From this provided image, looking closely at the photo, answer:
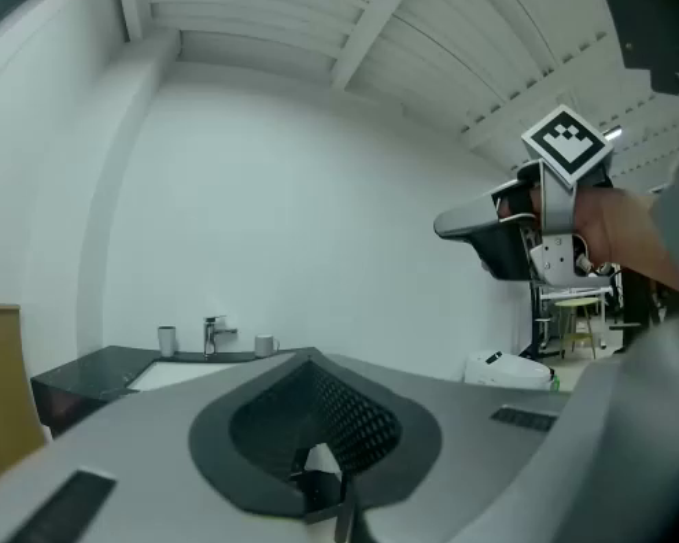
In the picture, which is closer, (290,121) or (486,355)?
(290,121)

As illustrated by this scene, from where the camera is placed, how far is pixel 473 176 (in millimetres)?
2325

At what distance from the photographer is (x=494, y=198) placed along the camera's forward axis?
19.9 centimetres

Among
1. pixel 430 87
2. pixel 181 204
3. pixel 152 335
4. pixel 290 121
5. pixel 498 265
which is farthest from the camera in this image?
pixel 430 87

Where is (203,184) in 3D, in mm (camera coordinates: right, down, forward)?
(-734, -471, 916)

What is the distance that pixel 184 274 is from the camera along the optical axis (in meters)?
0.843

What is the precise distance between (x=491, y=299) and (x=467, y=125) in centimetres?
221.6

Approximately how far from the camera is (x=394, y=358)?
137.5cm

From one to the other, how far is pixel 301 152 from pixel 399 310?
126.5 centimetres

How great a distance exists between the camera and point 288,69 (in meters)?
1.263

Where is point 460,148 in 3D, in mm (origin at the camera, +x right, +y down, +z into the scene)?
(1632, -1550, 2297)

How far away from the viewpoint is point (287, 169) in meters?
1.159

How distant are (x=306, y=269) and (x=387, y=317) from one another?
63.7 centimetres

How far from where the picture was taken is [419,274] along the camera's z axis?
156.1 centimetres

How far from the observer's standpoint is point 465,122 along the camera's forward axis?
7.058ft

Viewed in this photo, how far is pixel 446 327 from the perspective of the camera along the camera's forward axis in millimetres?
1656

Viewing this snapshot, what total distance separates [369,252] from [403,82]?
1.855 m

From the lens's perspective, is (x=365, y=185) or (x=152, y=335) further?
(x=365, y=185)

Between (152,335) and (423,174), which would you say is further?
(423,174)

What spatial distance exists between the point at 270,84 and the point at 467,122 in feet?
8.152

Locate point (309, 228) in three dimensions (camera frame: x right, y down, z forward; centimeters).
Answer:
(-17.5, -25.4, 118.4)

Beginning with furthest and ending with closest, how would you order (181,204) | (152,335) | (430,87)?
(430,87) > (181,204) > (152,335)

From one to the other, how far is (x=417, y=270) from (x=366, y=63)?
191.3 cm
